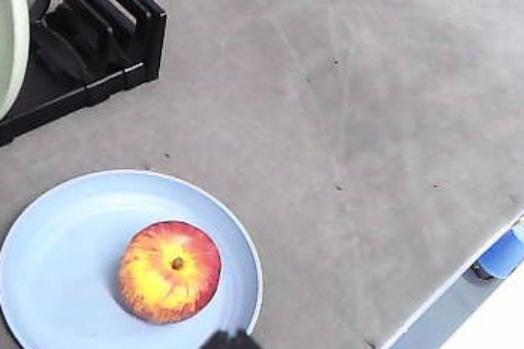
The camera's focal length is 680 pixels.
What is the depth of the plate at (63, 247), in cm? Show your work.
Real size ≈ 19.9 cm
Edge pixels: (22, 344), (227, 209)
Size in the image = √((227 − 22)² + (344 − 209)²) = 245 px
Distance = focal length × real size / size in the image = 680 × 19.9 / 245 = 55.2 cm
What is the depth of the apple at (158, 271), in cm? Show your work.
Real size ≈ 7.5 cm
Edge pixels: (119, 271), (219, 271)
Size in the image = 219 − 119 = 100 px
Distance = focal length × real size / size in the image = 680 × 7.5 / 100 = 51.0 cm
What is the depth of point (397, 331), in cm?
55.9
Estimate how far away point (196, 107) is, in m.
0.67
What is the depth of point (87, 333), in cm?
50.1
